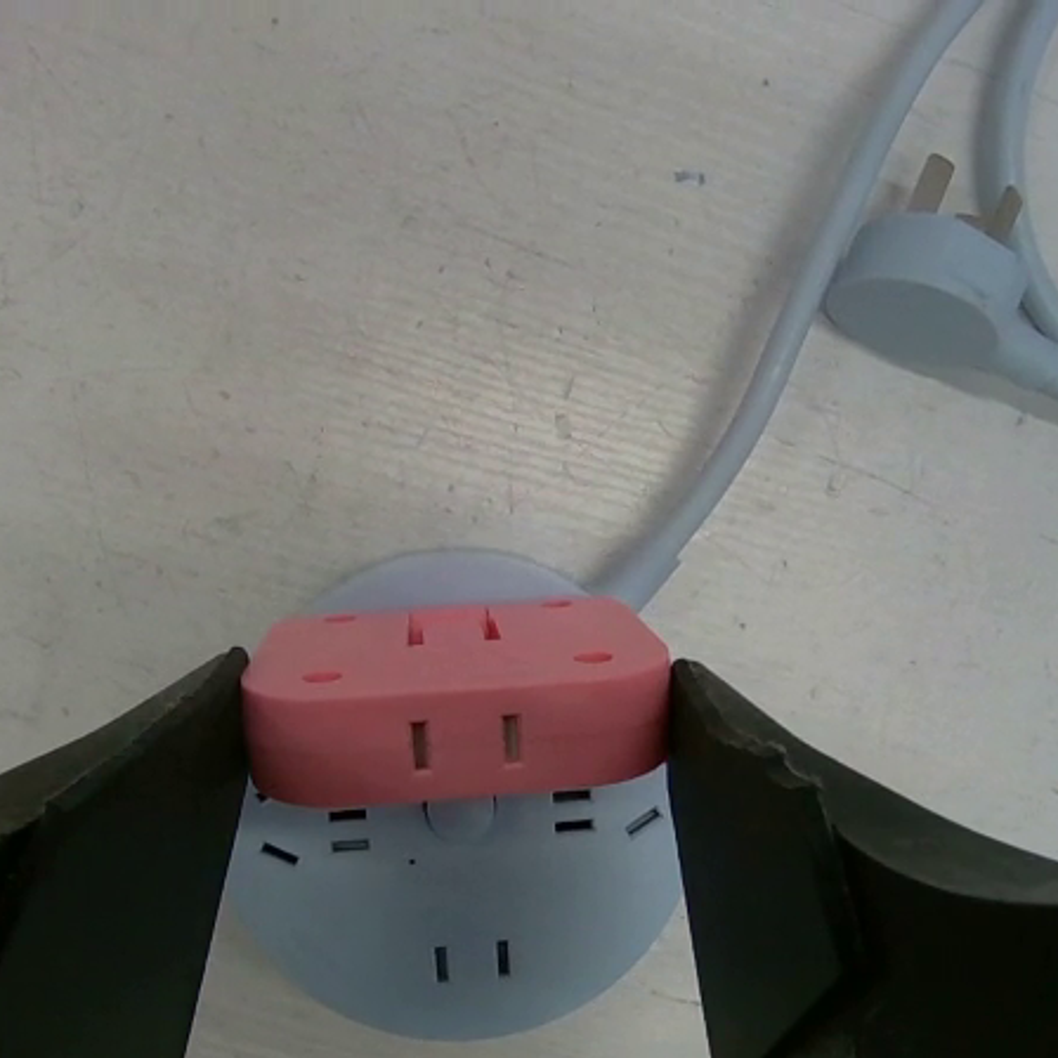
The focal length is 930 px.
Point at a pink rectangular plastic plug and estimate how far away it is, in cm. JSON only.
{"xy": [452, 690], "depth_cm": 12.8}
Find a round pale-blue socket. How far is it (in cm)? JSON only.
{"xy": [534, 926], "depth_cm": 19.3}
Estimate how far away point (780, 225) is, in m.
0.210
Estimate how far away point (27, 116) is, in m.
0.198
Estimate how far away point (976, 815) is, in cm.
22.5
